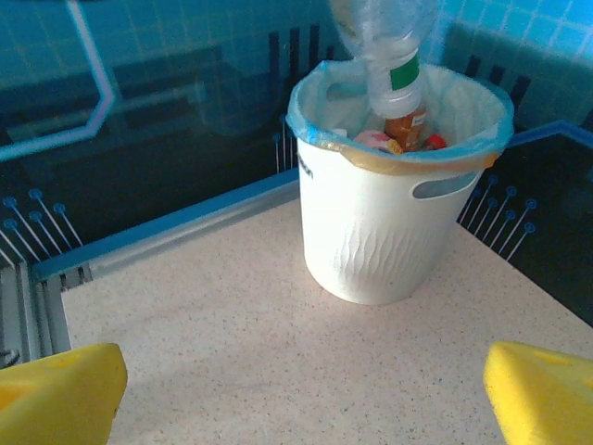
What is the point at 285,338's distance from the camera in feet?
1.80

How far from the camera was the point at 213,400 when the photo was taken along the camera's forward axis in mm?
483

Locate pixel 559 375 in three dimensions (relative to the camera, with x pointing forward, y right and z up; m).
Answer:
(0.070, 0.051, -0.029)

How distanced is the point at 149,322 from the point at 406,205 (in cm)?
42.3

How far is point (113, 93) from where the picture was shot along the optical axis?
21.77 inches

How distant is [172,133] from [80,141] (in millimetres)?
147

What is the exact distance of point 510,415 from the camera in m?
0.08

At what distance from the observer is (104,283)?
0.61m

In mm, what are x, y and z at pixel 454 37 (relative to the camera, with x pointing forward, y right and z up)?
(590, 257, 310)

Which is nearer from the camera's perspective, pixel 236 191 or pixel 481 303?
pixel 481 303

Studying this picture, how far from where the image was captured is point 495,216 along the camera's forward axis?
0.65 m

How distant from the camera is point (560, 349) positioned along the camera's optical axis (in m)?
0.54

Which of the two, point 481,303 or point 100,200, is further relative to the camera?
point 100,200

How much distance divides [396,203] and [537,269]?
1.238 feet

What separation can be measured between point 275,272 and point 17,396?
57.0 cm

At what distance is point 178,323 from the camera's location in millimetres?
563

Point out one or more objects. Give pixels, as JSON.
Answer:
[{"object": "clear bottle", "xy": [384, 46]}]

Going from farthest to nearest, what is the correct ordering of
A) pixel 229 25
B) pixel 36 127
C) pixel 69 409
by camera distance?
pixel 229 25
pixel 36 127
pixel 69 409
